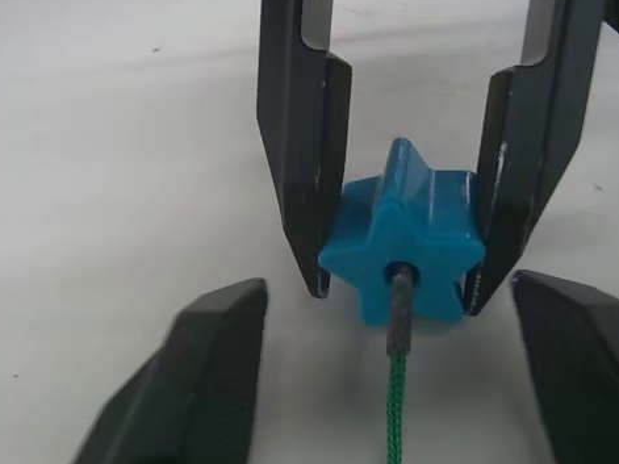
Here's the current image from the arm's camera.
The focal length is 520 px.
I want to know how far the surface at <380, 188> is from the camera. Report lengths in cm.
About 9.5 centimetres from the camera.
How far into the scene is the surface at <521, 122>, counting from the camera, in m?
Close to 0.086 metres.
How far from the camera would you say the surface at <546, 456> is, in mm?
Approximately 84 millimetres.
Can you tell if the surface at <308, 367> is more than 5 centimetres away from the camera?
Yes
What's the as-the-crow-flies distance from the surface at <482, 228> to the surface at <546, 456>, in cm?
approx 4.1 centimetres
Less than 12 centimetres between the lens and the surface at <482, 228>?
Yes
